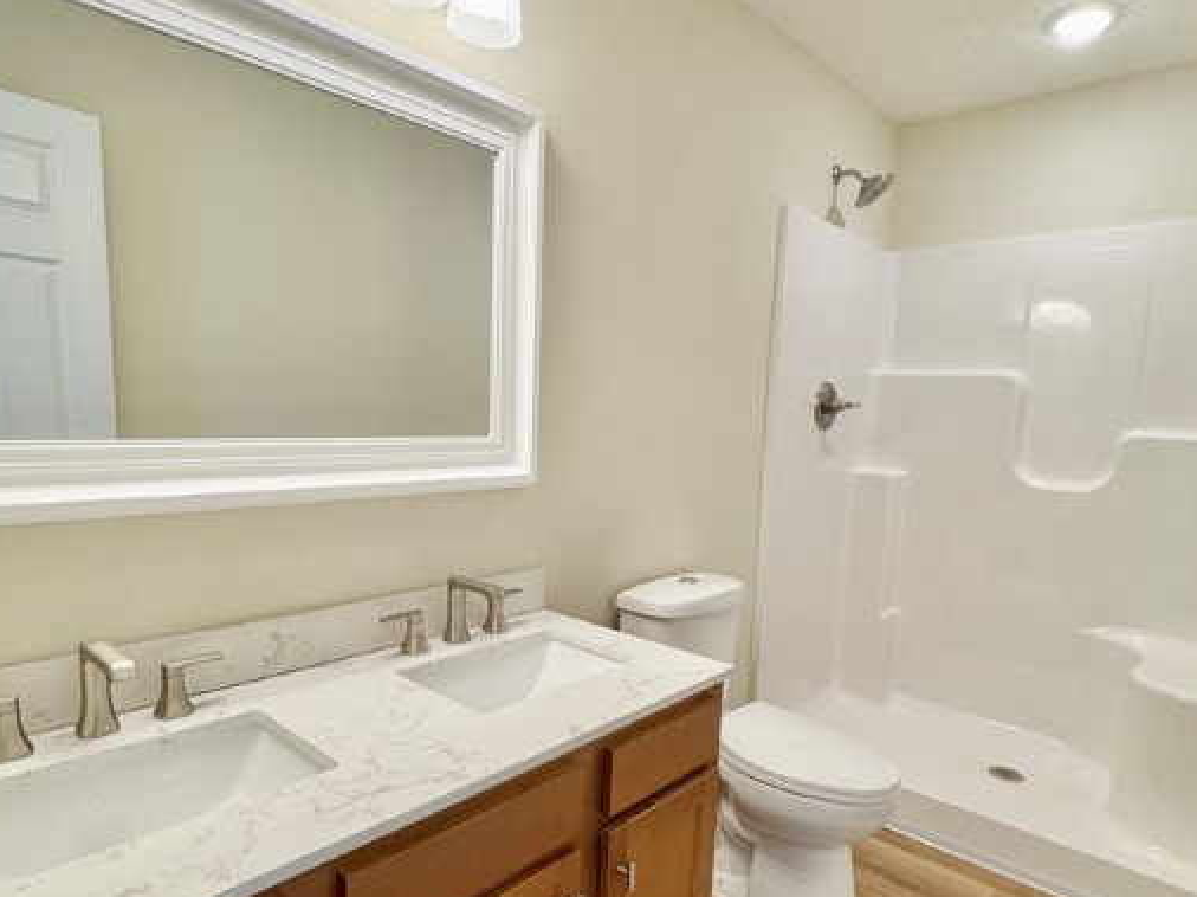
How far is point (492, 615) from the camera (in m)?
1.46
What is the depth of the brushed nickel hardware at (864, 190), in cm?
254.8
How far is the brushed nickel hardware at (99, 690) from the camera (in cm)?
101.5
